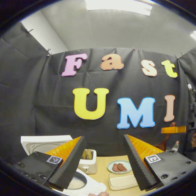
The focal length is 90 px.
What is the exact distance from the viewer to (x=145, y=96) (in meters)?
0.564

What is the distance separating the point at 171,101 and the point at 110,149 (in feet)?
2.168

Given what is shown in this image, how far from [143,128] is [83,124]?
0.432 metres

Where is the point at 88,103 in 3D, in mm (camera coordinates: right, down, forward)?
(-69, 46, 597)

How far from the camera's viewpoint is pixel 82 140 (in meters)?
0.128

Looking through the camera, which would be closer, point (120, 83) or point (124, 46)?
point (120, 83)

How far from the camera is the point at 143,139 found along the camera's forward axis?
52.3cm

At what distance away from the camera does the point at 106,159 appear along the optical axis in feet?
1.728

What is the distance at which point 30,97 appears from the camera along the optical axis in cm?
57.5

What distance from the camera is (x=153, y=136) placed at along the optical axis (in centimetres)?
51.9

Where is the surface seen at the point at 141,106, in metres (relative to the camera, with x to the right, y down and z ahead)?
(0.299, 0.067, 0.550)

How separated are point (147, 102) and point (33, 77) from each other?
0.953 m

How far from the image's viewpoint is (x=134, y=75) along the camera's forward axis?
59.1 centimetres

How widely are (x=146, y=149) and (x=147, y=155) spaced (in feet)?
0.038

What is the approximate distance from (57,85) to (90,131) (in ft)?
1.508

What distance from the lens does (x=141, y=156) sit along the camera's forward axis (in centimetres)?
6.7

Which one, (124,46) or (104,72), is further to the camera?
(124,46)

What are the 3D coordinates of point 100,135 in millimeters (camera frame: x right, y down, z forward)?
(17, 293, 554)

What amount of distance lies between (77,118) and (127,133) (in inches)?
14.38

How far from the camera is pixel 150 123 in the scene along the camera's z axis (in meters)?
0.529
